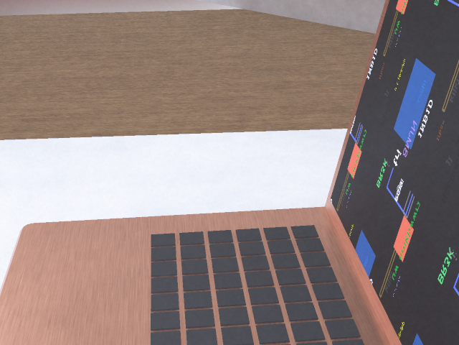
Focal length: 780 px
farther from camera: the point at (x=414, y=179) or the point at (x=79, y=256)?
the point at (x=79, y=256)

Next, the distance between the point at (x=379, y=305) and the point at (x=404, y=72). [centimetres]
13.4 cm

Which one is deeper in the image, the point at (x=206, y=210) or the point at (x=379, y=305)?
the point at (x=206, y=210)

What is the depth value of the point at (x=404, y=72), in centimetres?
45.3 cm

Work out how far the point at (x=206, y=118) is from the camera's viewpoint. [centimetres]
272.7 cm

